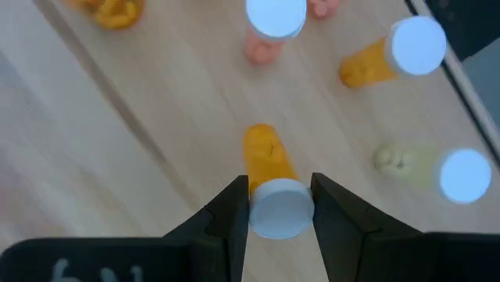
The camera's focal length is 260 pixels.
> If you number the objects in this photo along a horizontal line so that the orange bottle seen at (115, 14) gets a larger number than the white cap seen at (282, 204), do you start counting from the right or left?
Right.
> In a horizontally flipped copy of this photo, is the white cap seen at (282, 204) to the left or right of the orange bottle seen at (115, 14)?
Left.
> If this photo were turned upside down, which would then appear lower in it: the orange bottle seen at (115, 14) or the white cap seen at (282, 204)?
The orange bottle.
